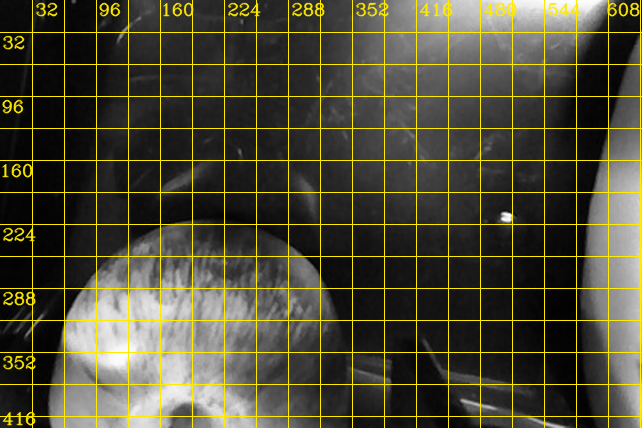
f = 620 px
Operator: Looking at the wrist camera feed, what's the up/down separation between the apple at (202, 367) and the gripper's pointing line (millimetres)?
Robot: The apple at (202, 367) is 18 mm up.
